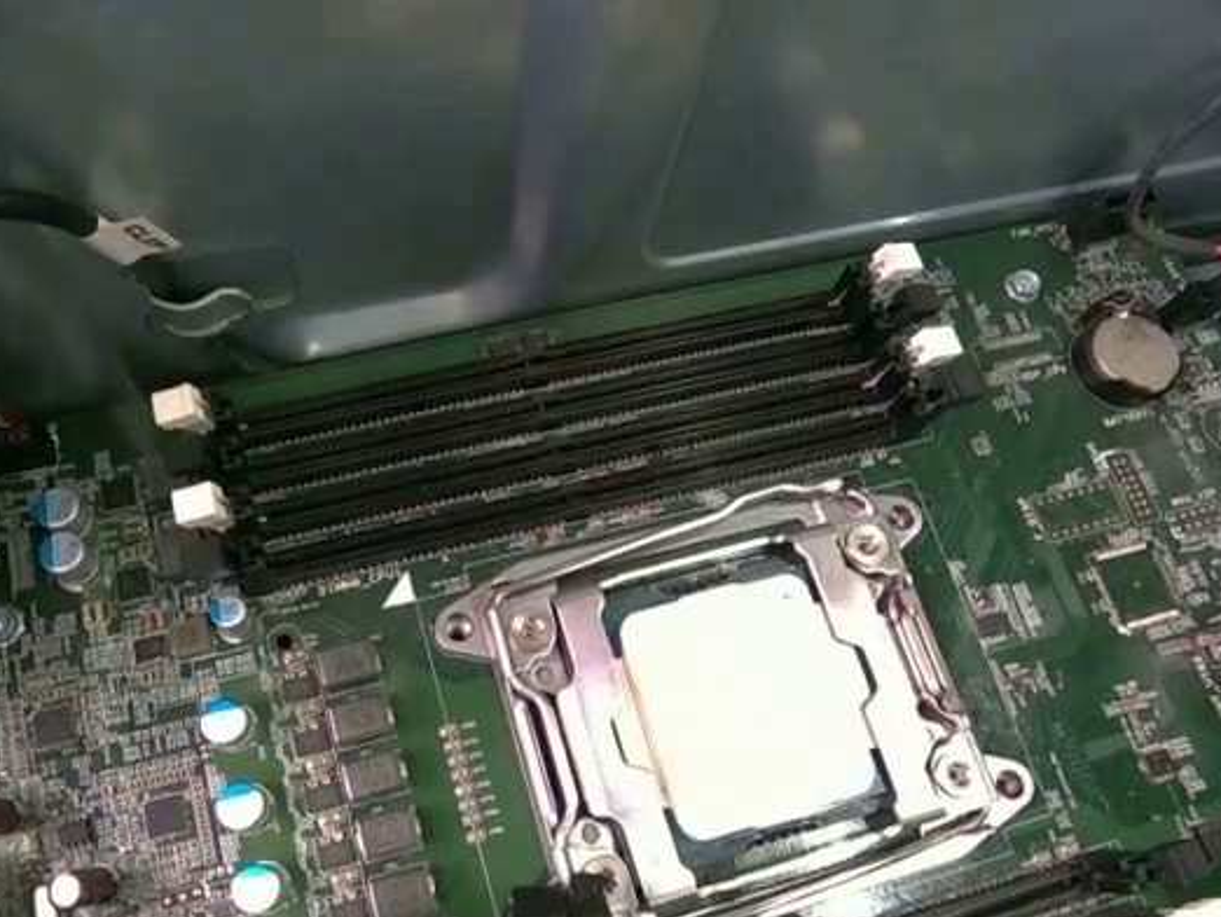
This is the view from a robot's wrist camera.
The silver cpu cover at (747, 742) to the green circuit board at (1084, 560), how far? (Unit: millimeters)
88 millimeters
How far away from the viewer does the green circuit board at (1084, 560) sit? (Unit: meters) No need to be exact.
0.19 meters
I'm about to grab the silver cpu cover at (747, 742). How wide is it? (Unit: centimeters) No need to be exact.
8 centimeters
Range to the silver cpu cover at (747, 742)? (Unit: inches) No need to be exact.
7 inches
